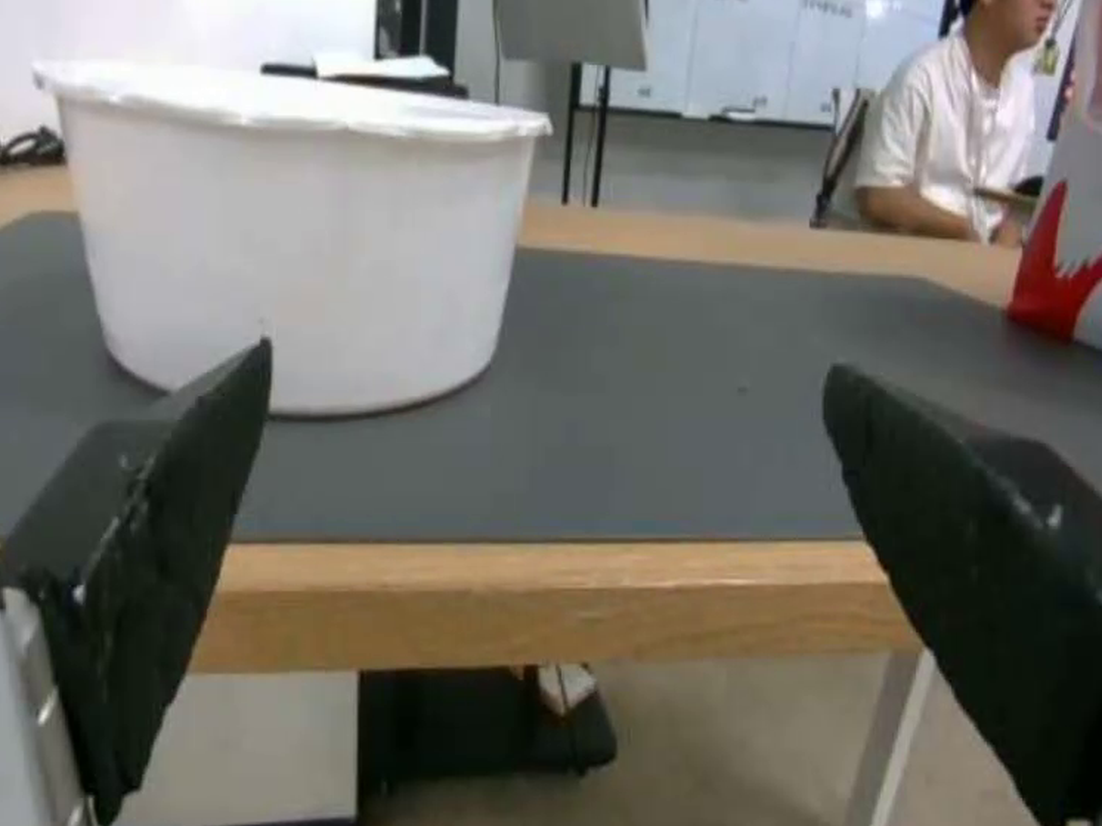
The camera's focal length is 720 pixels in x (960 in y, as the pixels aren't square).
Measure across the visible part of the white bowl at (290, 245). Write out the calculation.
True size ≈ 18.4 cm
Edge pixels: (78, 216), (510, 276)
Size in the image = √((510 - 78)² + (276 - 216)²) = 436 px
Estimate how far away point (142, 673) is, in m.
0.090
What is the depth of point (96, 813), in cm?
8.5
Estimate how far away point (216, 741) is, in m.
0.999
